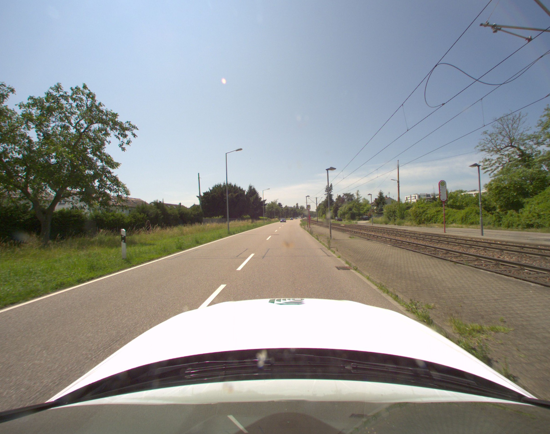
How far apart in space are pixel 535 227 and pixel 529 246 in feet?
35.5

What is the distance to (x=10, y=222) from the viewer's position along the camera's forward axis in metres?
14.3

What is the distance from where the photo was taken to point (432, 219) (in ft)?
90.5

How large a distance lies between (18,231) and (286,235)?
18.0m

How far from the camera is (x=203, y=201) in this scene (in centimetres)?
5645

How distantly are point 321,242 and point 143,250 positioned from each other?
9.33 metres

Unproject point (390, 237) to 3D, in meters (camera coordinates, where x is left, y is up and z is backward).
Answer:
(-8.57, -1.48, -15.84)

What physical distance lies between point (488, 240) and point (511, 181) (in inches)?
837

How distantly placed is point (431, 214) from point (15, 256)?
3576cm

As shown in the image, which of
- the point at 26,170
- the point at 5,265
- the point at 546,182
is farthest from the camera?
the point at 546,182

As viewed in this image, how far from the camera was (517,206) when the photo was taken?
23.7 m

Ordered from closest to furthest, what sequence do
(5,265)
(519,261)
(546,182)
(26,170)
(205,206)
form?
(519,261), (5,265), (26,170), (546,182), (205,206)

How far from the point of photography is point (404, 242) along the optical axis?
12.5 m

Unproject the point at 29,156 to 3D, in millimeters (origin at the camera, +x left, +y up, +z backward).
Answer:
(13712, 3377, -12761)

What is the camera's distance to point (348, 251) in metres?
9.11

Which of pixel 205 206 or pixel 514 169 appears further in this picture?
pixel 205 206

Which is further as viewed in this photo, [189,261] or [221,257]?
[221,257]

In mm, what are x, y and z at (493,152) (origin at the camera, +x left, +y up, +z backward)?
(-27957, 8105, -26723)

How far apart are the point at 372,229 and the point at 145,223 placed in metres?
26.8

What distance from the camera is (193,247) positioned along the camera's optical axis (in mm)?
12298

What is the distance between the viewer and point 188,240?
14.1 meters

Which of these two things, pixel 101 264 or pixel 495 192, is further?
pixel 495 192

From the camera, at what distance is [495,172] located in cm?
2730
